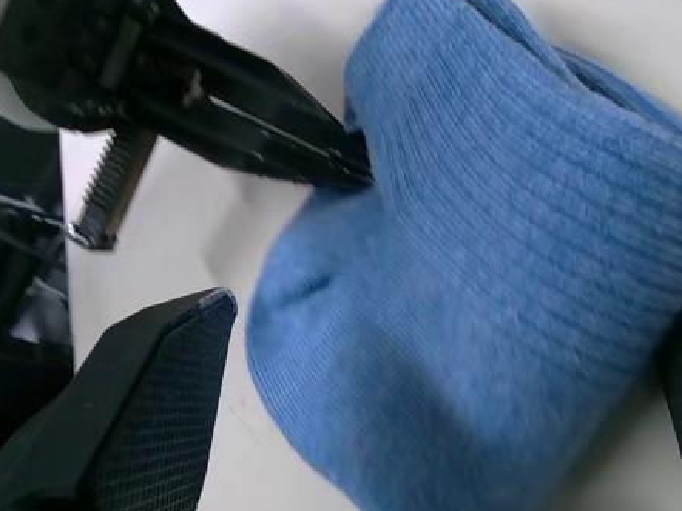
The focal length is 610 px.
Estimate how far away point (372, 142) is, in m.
0.126
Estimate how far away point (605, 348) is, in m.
0.082
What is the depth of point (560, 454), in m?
0.088
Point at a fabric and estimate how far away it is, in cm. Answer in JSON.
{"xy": [454, 317], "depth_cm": 9.8}
